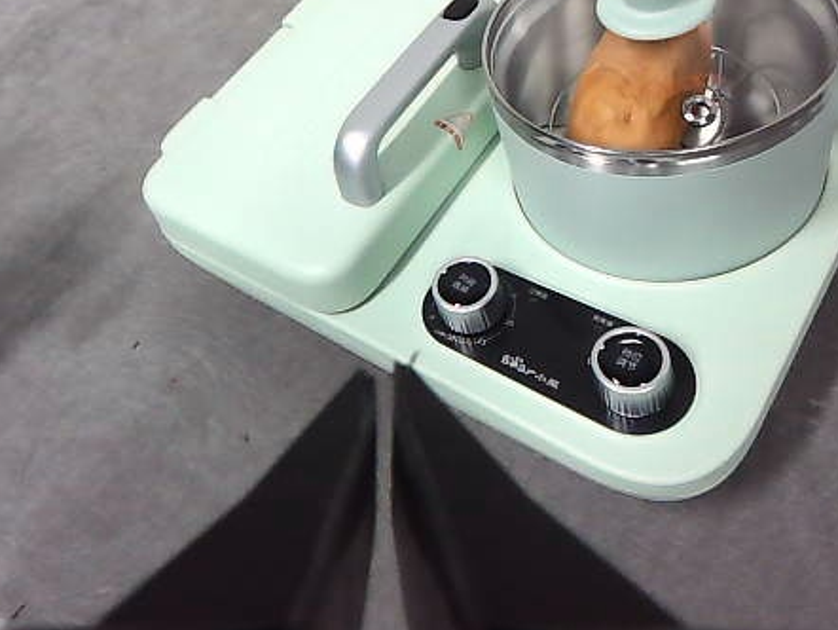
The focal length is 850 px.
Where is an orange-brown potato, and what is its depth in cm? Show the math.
Pixel: (636, 82)
Endpoints: (575, 89), (704, 89)
Span in pixels = 704 − 575 = 129 px
True span ≈ 5.6 cm
Depth = focal length × true span / span in pixels = 850 × 5.6 / 129 = 36.9 cm
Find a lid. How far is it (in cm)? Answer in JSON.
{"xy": [778, 25], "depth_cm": 39.7}
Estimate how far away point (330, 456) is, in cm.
9.4
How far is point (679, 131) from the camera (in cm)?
37.9
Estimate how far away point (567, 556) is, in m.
0.076
